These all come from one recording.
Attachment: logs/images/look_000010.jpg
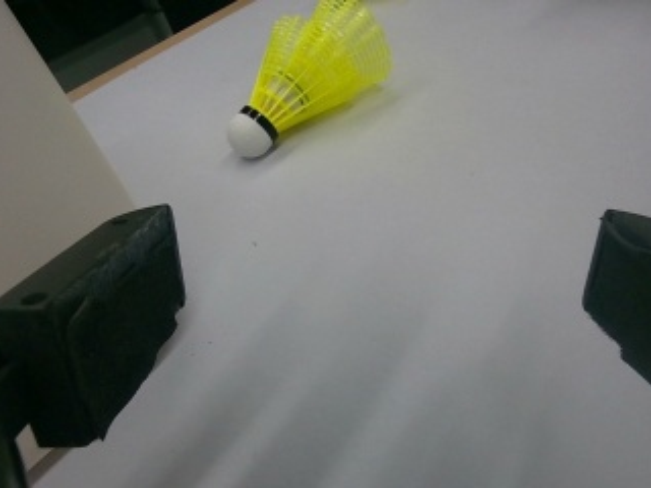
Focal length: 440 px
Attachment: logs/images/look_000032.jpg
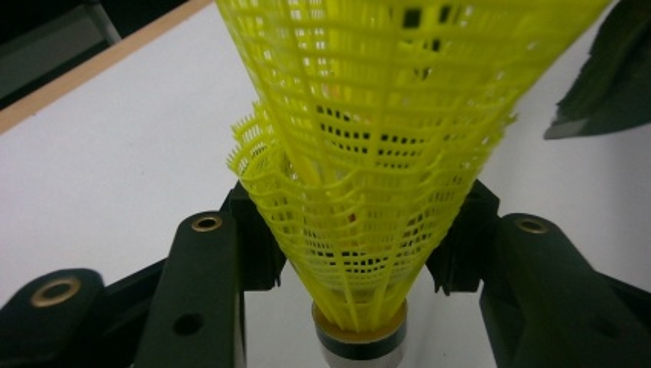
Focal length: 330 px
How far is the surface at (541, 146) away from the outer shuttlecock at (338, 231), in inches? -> 7 inches
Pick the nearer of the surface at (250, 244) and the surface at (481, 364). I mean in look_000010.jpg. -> the surface at (481, 364)
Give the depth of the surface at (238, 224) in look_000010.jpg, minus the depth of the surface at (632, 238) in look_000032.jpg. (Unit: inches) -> 3 inches
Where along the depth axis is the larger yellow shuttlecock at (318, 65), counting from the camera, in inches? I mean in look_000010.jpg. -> 10 inches
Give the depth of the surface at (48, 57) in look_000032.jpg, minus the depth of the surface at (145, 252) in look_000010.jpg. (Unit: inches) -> 50 inches
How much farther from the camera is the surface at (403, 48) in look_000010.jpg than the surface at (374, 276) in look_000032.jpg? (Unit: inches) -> 10 inches
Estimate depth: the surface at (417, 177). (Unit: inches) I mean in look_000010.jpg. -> 9 inches
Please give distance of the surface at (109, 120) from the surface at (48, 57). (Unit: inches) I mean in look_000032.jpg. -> 60 inches
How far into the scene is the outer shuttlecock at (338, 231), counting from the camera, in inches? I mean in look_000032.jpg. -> 3 inches
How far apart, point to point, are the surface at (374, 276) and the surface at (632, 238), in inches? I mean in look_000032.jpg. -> 6 inches
